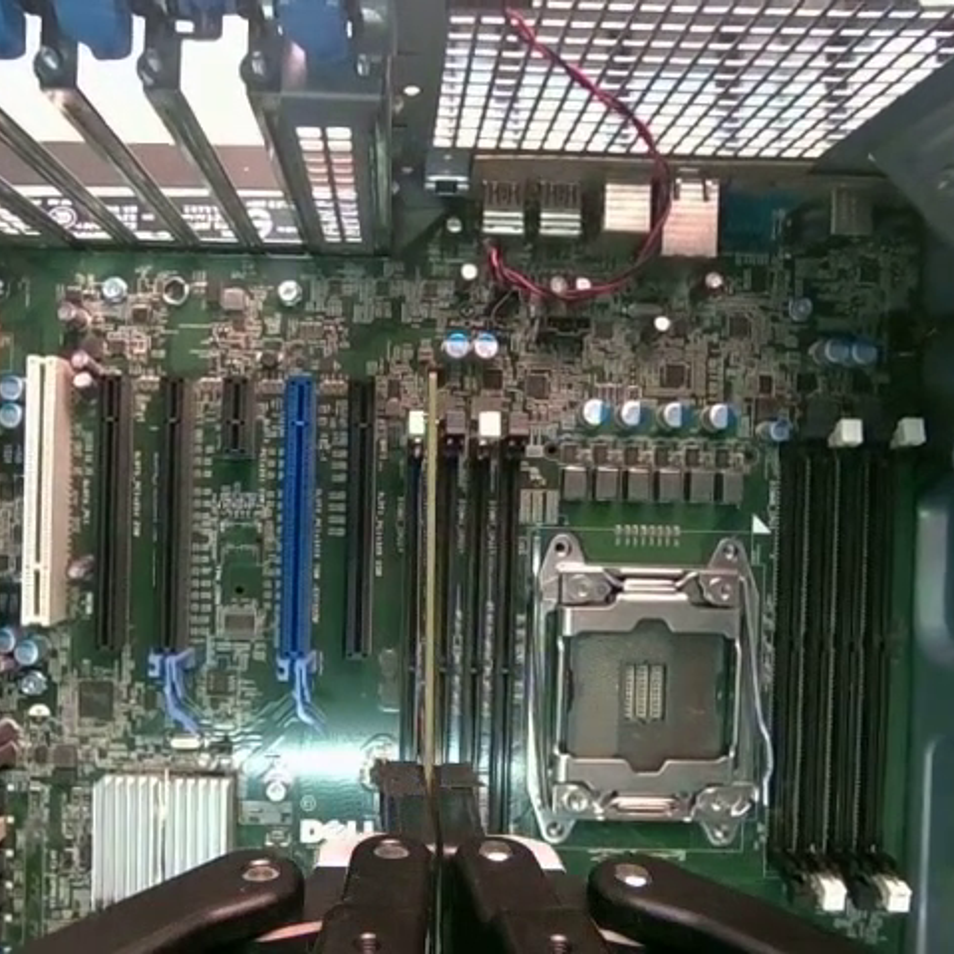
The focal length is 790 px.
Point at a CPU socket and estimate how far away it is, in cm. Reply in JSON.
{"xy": [644, 696], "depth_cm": 26.1}
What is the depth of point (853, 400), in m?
0.26
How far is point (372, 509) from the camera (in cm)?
26.1
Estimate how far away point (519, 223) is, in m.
0.25
